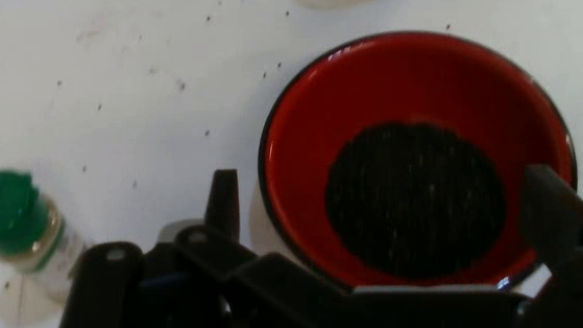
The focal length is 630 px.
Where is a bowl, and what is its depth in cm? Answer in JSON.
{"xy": [415, 156], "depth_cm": 37.2}
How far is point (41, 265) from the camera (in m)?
0.33
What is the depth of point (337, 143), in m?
0.39
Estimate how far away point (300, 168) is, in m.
0.36
